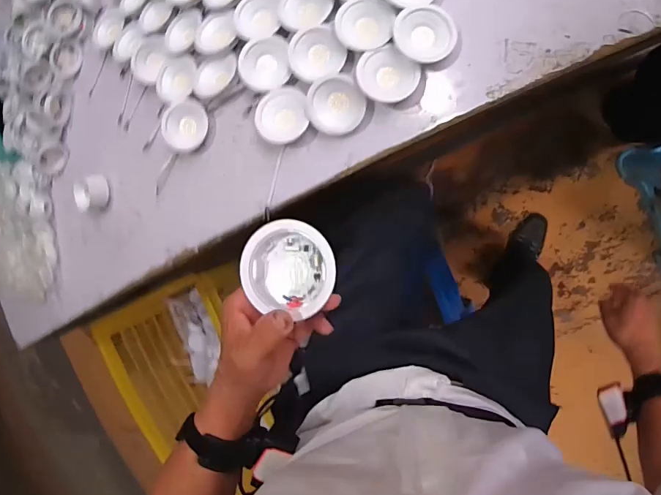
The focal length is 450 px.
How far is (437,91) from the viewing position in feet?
1.623

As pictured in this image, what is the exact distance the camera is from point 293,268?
0.348m

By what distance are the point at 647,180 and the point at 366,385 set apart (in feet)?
2.829

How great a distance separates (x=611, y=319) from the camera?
0.513 metres

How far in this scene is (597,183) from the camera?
1089 mm

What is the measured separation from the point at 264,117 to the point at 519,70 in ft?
1.043

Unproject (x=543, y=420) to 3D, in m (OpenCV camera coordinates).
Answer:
(0.260, 0.232, 0.503)

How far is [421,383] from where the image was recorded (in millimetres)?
437

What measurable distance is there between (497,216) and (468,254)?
0.141 meters

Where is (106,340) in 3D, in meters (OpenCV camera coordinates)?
(-0.812, 0.345, 1.448)

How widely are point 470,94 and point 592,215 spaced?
2.790 ft

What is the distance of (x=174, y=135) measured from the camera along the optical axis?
2.059ft

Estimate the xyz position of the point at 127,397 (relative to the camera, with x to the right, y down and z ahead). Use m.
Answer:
(-0.741, 0.541, 1.429)

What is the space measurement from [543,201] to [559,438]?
0.869 meters

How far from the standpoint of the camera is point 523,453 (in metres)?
0.298

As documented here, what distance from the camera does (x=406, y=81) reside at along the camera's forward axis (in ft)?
1.597

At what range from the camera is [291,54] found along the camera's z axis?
1.727ft

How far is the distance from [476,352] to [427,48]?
0.382 metres
